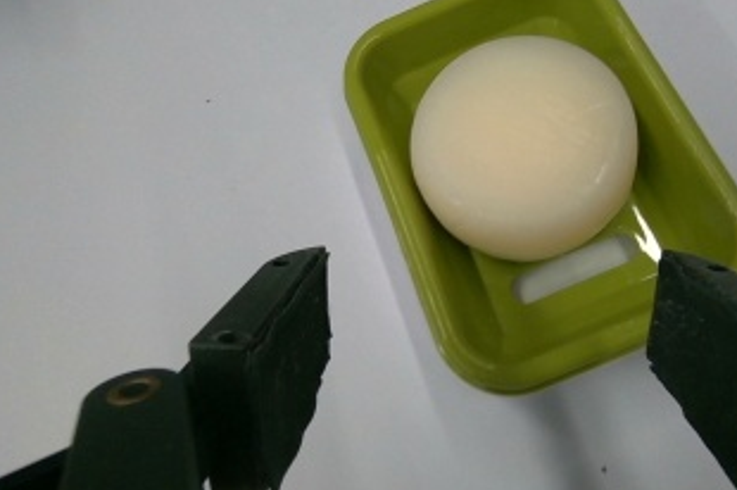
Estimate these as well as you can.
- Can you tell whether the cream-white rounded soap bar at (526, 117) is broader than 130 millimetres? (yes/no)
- no
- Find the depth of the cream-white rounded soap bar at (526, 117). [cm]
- roughly 13.9 centimetres
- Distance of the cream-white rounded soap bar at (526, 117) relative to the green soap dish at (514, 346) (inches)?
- roughly 2.8 inches
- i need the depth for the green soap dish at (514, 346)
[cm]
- roughly 16.2 centimetres
